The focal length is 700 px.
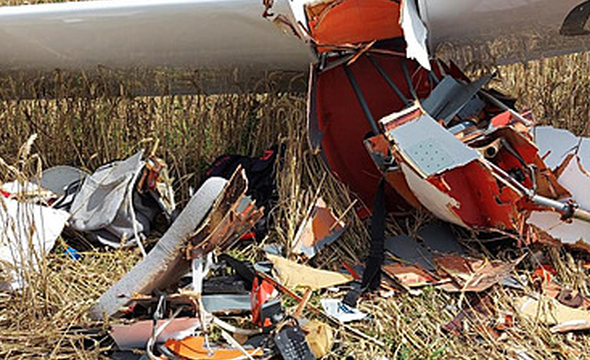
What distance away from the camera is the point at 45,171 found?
3720 mm

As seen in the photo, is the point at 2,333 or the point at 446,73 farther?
the point at 446,73

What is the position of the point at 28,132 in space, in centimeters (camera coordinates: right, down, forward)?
(-147, -26, 379)

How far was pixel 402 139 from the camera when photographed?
300 centimetres

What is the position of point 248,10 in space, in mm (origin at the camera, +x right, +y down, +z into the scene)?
(-196, -711, 2900)

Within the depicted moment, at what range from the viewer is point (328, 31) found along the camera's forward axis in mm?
3132

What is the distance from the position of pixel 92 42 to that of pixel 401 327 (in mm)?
1857

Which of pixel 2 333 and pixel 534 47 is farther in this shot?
pixel 534 47

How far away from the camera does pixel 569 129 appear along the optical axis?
3.88 meters

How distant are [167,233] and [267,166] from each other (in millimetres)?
1143

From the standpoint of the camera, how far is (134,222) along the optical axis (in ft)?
10.2

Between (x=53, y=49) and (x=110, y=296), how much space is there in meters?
1.31

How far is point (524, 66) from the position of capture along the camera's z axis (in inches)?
156

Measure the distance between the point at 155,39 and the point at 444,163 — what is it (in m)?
1.40

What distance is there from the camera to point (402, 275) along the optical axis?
3.05 m

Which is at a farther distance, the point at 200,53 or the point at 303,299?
the point at 200,53

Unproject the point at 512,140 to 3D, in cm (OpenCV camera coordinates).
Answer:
(100, -18, 324)

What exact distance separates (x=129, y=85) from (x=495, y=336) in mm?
2186

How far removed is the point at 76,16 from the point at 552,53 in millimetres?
2449

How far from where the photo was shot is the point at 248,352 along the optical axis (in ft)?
8.24

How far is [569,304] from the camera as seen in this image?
2936 millimetres
